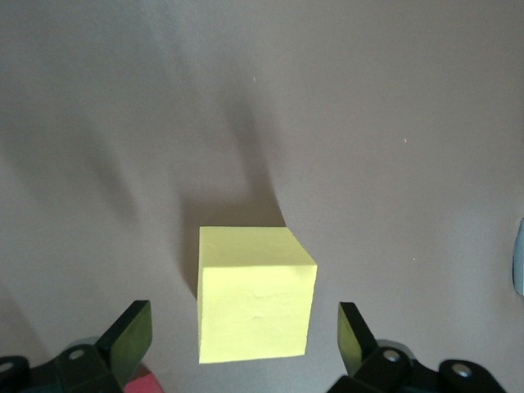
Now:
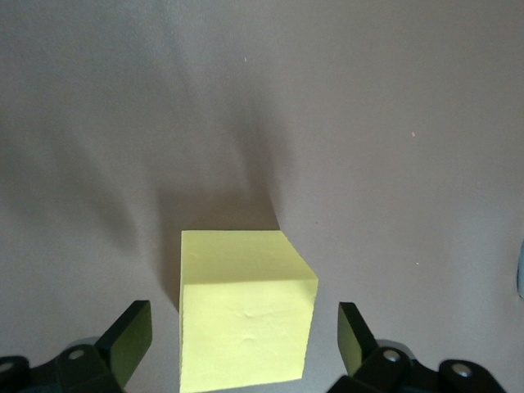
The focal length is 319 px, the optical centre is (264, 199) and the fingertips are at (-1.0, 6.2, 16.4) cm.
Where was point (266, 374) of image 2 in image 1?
[273, 349]
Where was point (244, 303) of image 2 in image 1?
[253, 285]
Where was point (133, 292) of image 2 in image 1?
[157, 280]
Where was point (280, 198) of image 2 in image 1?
[286, 198]
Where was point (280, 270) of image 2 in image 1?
[284, 258]
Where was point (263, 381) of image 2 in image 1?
[270, 356]
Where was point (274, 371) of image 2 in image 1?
[280, 346]
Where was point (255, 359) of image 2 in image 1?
[263, 335]
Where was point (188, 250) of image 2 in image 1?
[206, 242]
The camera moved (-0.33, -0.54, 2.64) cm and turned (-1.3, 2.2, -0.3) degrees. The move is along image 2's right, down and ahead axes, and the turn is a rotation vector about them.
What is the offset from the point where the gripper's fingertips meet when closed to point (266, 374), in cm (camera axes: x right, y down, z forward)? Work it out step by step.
Same point in image 1: (273, 349)
Lens distortion: small
Corrected for the turn = (273, 349) rotated by (1.3, -2.2, 0.3) degrees = (260, 340)
Shift in y = 340 - 374 = -34 px
Pixels from centre = 340 - 199 = 141 px
Depth = (focal length · move down - pixels from centre · move ahead) / shift = (319 · (-0.54) - 141 · 2.64) / (-34) = (-172.26 - 372.24) / (-34) = -544.5 / (-34) = 16.0 cm
Right of the camera = (x - centre x) · depth / focal length = (266 - 264) · 16.0 / 319 = 0.1 cm
Down from the camera = (y - centre y) · depth / focal length = (374 - 199) · 16.0 / 319 = 8.8 cm
From the fingertips = (right, down, depth) - fingertips = (0.1, 8.8, 16.0) - (-1.0, 6.2, 16.4) = (1.1, 2.6, -0.4) cm
Between the fingers? no
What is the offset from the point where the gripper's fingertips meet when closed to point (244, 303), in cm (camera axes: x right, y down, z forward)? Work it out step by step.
Same point in image 1: (253, 285)
Lens distortion: small
Corrected for the turn = (253, 285) rotated by (1.3, -2.2, 0.3) degrees = (240, 277)
Shift in y = 277 - 303 = -26 px
Pixels from centre = 277 - 199 = 78 px
Depth = (focal length · move down - pixels from centre · move ahead) / shift = (319 · (-0.54) - 78 · 2.64) / (-26) = (-172.26 - 205.92) / (-26) = -378.18 / (-26) = 14.5 cm
Right of the camera = (x - centre x) · depth / focal length = (244 - 264) · 14.5 / 319 = -0.9 cm
Down from the camera = (y - centre y) · depth / focal length = (303 - 199) · 14.5 / 319 = 4.7 cm
From the fingertips = (right, down, depth) - fingertips = (-0.9, 4.7, 14.5) - (-1.0, 6.2, 16.4) = (0.1, -1.5, -1.9) cm
Between the fingers? maybe
